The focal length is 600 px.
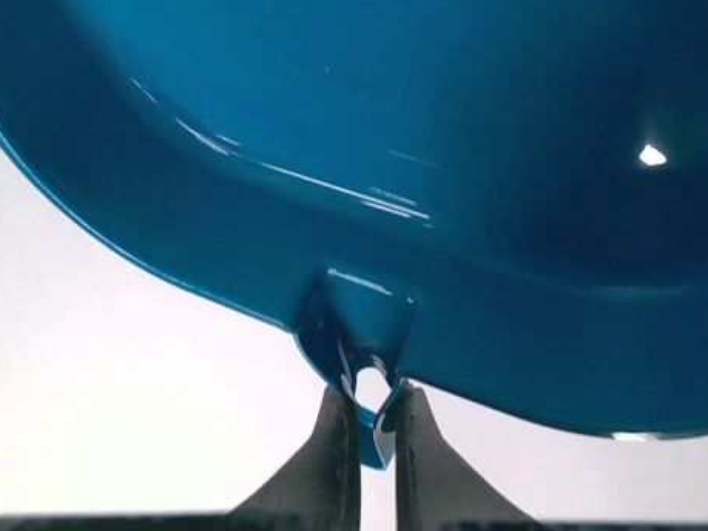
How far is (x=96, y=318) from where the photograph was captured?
1.298 feet

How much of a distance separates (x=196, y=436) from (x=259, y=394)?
0.059 m

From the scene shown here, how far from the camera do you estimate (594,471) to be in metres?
0.402

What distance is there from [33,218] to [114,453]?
0.172m

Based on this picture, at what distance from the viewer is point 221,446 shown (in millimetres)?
417

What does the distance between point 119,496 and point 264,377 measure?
15.6 centimetres

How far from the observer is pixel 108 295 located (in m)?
0.389

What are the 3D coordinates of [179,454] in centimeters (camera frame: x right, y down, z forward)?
(-12.2, 13.3, 42.4)

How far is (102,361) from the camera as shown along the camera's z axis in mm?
406

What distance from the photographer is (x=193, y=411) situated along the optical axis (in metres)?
0.411

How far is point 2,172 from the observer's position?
0.368 meters

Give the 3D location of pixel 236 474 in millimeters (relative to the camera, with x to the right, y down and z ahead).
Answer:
(-82, 147, 422)

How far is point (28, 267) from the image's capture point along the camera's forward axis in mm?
388

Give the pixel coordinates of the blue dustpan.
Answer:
(509, 147)

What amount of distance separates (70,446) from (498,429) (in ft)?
0.994
